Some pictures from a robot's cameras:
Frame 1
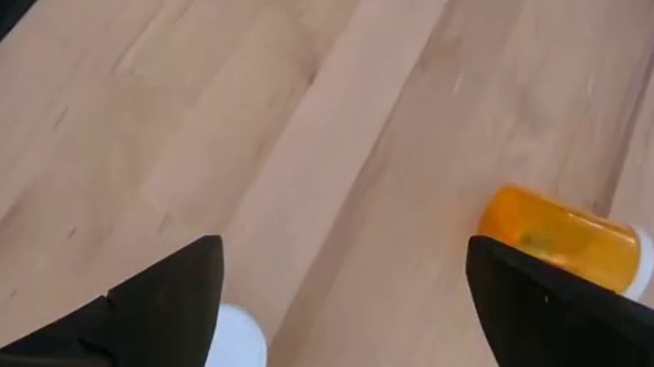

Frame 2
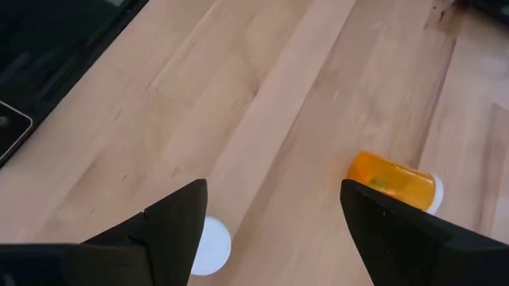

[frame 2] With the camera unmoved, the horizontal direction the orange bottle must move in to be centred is left.
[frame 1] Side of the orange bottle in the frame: right.
